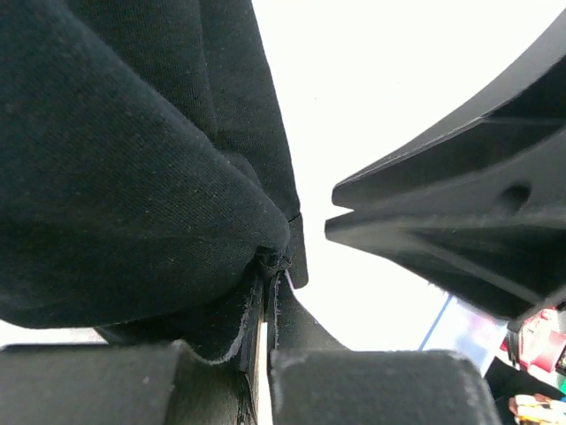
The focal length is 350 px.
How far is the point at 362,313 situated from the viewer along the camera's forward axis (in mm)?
253

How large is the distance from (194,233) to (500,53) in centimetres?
28.2

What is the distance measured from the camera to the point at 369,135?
18.3cm

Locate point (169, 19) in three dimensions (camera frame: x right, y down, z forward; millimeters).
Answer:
(-32, -53, 93)

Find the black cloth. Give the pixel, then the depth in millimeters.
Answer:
(116, 177), 81 millimeters

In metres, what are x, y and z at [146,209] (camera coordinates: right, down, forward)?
(-0.036, -0.002, 0.088)

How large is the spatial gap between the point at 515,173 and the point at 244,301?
8.1cm

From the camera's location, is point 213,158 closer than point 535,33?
Yes

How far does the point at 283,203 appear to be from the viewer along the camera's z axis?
0.474ft

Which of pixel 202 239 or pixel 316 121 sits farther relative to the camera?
pixel 316 121

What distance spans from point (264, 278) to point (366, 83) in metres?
0.11

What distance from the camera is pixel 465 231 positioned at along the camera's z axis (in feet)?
0.36

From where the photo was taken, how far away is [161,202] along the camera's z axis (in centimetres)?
8.8

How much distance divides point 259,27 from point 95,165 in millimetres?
75

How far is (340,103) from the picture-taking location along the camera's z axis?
15.9 cm

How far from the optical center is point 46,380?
31 millimetres

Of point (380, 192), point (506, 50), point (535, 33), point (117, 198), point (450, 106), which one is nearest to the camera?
point (117, 198)

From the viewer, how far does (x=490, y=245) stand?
11.3cm
